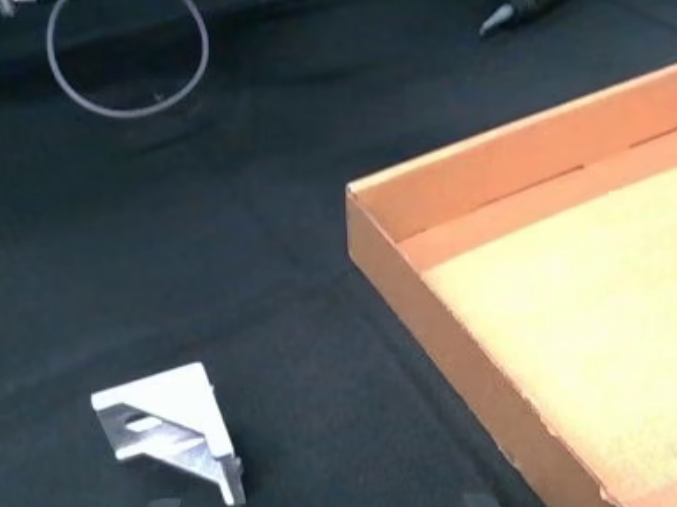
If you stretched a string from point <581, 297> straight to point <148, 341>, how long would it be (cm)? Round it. Going straight from point <581, 297> to point <148, 341> covers 18 centimetres.
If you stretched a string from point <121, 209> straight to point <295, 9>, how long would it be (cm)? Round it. Going straight from point <121, 209> to point <295, 9> covers 23 centimetres.
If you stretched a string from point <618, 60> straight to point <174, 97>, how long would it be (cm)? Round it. Going straight from point <618, 60> to point <174, 97> covers 27 centimetres.
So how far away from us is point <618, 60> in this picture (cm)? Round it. In this image, the depth of point <618, 60> is roughly 44 centimetres.
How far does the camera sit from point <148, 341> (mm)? The range from the camera to point <148, 341> is 287 millimetres.
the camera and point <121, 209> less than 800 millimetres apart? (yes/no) Yes
